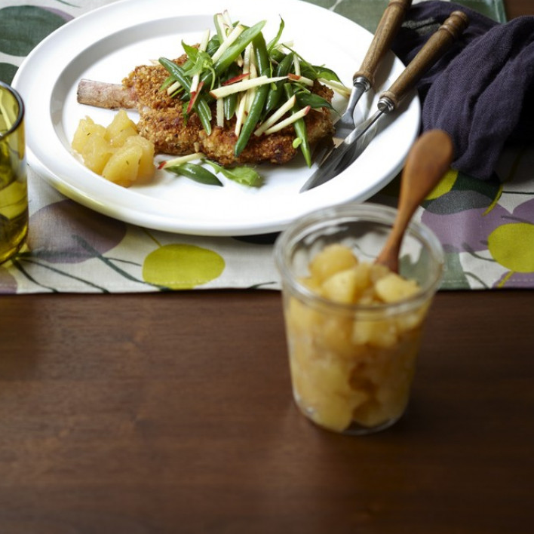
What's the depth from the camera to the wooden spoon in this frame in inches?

Around 30.8 in.

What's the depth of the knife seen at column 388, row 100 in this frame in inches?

Around 39.4 in.

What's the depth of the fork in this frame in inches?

Around 41.0 in.

